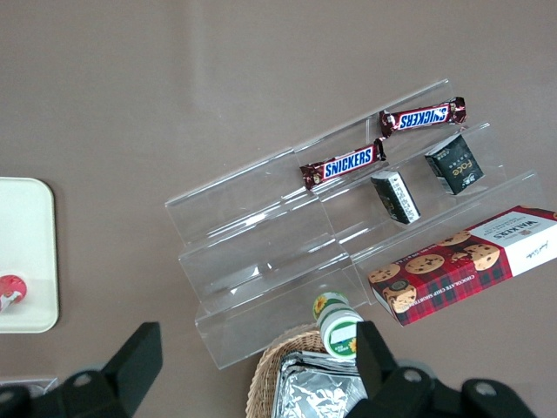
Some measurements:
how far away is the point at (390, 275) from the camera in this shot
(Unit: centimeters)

47.1 centimeters.

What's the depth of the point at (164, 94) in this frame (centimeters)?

55.1 centimeters.

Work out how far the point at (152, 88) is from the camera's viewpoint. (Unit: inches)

21.6 inches.

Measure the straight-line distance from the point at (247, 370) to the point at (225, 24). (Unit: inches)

22.9 inches.

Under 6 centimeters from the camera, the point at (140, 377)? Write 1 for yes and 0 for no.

0

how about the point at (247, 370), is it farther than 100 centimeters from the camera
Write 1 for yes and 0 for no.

0

